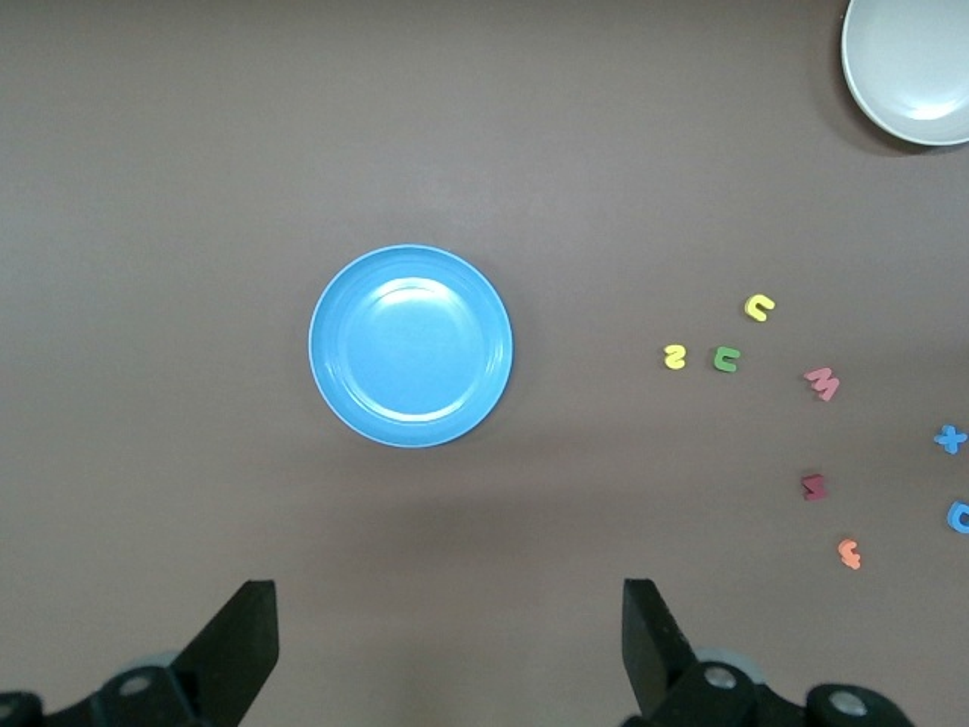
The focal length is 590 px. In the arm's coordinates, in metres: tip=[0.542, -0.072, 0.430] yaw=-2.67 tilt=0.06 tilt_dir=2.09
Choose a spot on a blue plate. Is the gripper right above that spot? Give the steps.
Blue plate: at (409, 326)
Where the gripper would land: (478, 371)
Gap right in the picture ≈ -0.067 m
Gap up in the picture ≈ 0.047 m
Picture right, in the arm's axes = (cos(yaw), sin(yaw)) = (cos(-2.67), sin(-2.67)) = (-0.891, -0.454)
Picture up, in the arm's axes = (-sin(yaw), cos(yaw)) = (0.454, -0.891)
Move = gap right × picture right + gap up × picture up = -0.067 × (-0.891, -0.454) + 0.047 × (0.454, -0.891) = (0.081, -0.011) m
New position = tip + move = (0.542, -0.072) + (0.081, -0.011) = (0.623, -0.083) m
Length of the move = √(0.081² + (-0.011)²) = 0.082 m
Lined up (within 0.02 m)? 0.082 ≥ 0.02, so no
